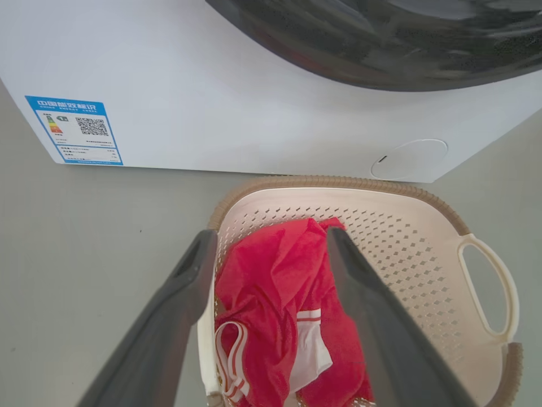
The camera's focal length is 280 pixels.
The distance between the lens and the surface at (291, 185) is 29.3 centimeters.
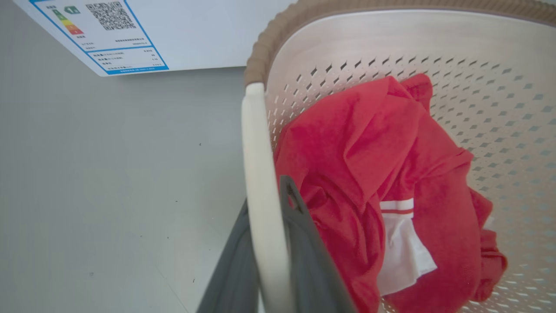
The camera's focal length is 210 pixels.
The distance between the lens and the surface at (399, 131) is 16.1 centimeters.
